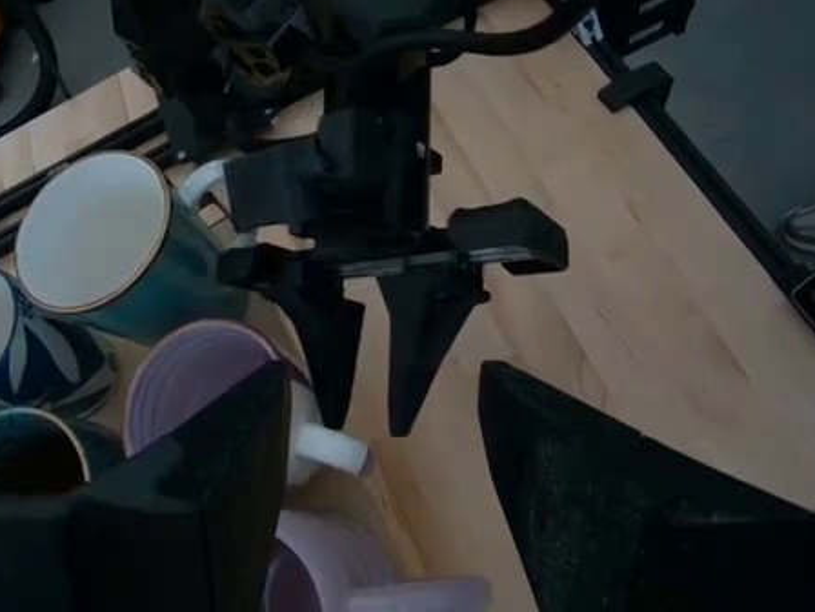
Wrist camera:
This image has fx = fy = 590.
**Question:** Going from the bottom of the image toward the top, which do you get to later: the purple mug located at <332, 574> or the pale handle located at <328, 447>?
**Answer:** the pale handle

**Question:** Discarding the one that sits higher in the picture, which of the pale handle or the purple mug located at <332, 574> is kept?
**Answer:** the purple mug

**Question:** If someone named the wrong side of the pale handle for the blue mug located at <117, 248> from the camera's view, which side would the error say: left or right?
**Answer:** right

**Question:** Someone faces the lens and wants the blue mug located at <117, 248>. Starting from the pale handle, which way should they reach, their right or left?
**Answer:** right

